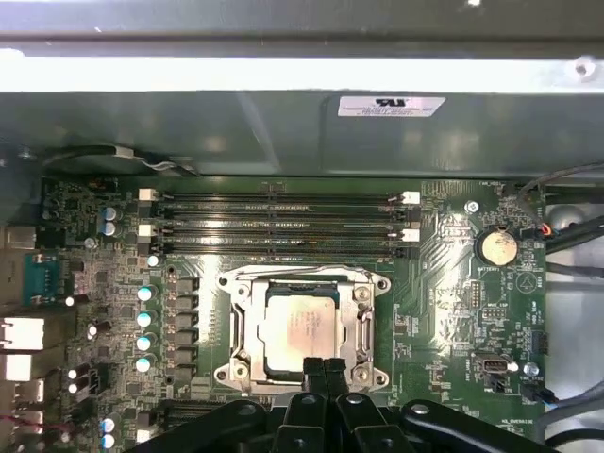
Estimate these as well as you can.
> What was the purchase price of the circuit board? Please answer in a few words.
The photo cannot show that.
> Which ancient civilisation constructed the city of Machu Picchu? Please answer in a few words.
The Inca civilisation
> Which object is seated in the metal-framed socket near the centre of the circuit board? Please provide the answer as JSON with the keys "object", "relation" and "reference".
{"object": "processor", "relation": "in", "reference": "metal-framed socket"}
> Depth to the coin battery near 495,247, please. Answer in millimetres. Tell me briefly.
From the lens, the coin battery near 495,247 is about 213 mm away.
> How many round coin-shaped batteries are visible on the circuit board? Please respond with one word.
One
